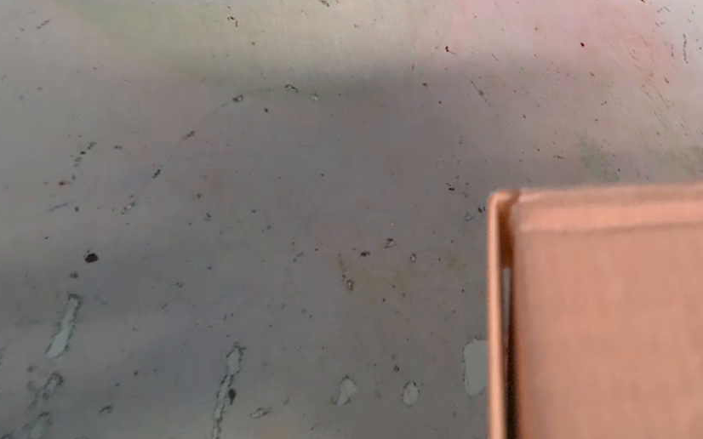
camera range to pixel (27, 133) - 0.209 m.
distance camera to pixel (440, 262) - 0.238 m.
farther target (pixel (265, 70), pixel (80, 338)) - Pixel (265, 70).
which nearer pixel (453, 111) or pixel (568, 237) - Pixel (568, 237).
